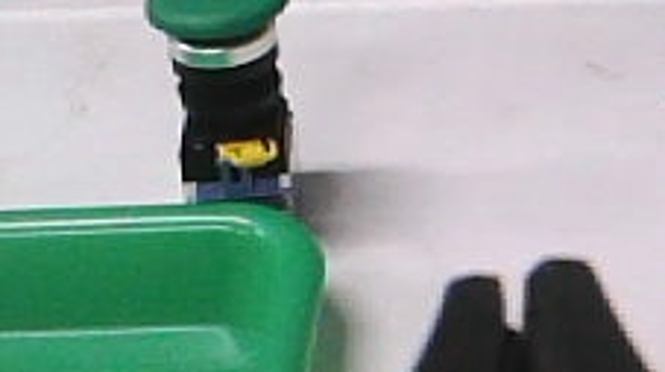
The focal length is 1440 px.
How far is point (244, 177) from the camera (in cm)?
40.2
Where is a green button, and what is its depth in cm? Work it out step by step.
Position in the image: (218, 1)
Edge pixels: (147, 1), (285, 1)
Size in the image = 285 - 147 = 138 px
True size: about 3.7 cm
Depth = focal length * true size / size in the image = 1440 * 3.7 / 138 = 38.6 cm
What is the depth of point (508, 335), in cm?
10.0
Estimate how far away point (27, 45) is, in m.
0.529
